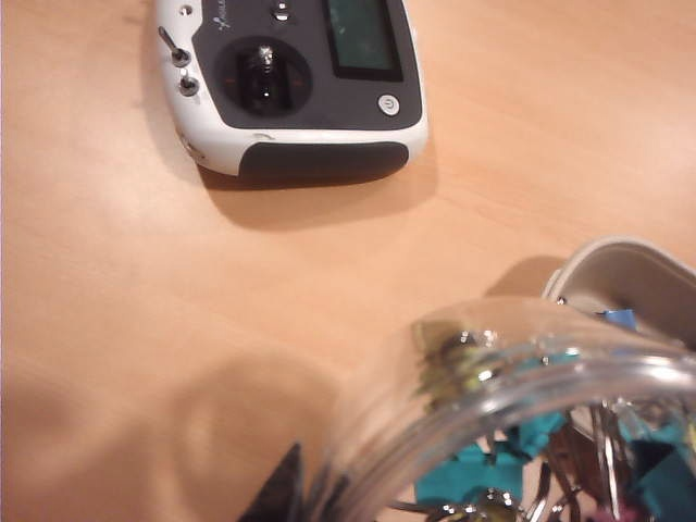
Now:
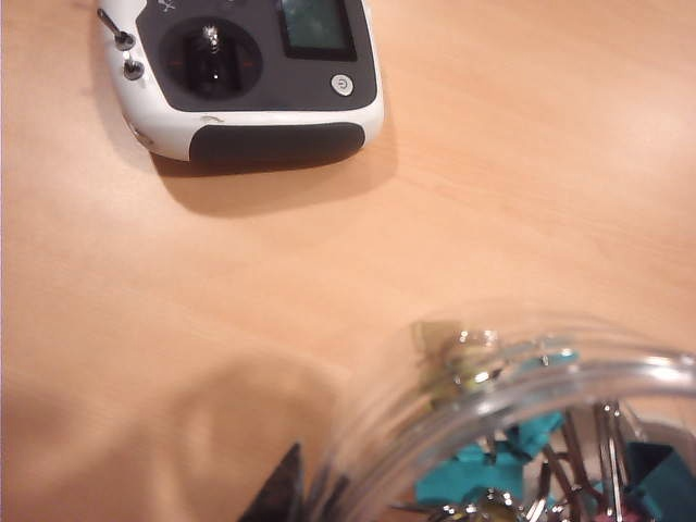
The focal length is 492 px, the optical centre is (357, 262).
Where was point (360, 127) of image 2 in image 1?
[404, 147]
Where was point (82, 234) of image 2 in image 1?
[130, 243]
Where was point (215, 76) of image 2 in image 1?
[266, 94]
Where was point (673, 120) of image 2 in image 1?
out of view
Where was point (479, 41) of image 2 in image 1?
[520, 63]
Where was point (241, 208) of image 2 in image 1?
[284, 222]
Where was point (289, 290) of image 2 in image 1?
[329, 306]
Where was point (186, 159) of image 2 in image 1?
[235, 174]
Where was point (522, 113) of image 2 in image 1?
[563, 135]
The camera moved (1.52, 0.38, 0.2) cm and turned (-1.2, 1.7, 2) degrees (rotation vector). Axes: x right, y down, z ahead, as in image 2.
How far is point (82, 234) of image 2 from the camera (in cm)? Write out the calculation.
In image 1: (130, 243)
Lens distortion: small
Without the rotation = (130, 243) rotated by (1.2, -1.7, -2) degrees = (111, 241)
Shift in x = 111 − 82 = 29 px
Pixels from centre = 111 − 357 = -246 px
Depth = (focal length × move right − pixels from centre × move ahead) / shift = (492 × 1.52 − (-246) × 0.2) / 29 = (747.84 − (-49.2)) / 29 = 797.04 / 29 = 27.5 cm
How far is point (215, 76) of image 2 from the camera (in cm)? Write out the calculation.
In image 1: (266, 94)
Lens distortion: small
Without the rotation = (266, 94) rotated by (1.2, -1.7, -2) degrees = (244, 85)
Shift in x = 244 − 215 = 29 px
Pixels from centre = 244 − 357 = -113 px
Depth = (focal length × move right − pixels from centre × move ahead) / shift = (492 × 1.52 − (-113) × 0.2) / 29 = (747.84 − (-22.6)) / 29 = 770.44 / 29 = 26.6 cm
